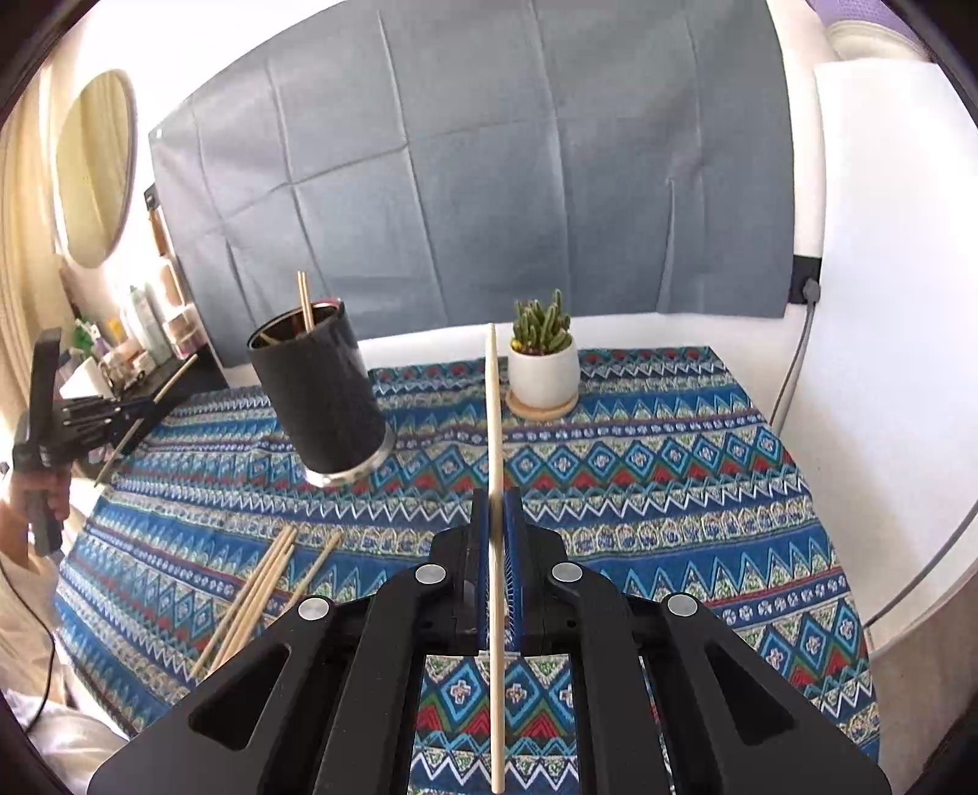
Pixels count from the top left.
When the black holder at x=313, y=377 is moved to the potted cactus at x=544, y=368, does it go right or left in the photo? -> Right
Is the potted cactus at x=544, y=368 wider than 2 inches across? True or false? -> True
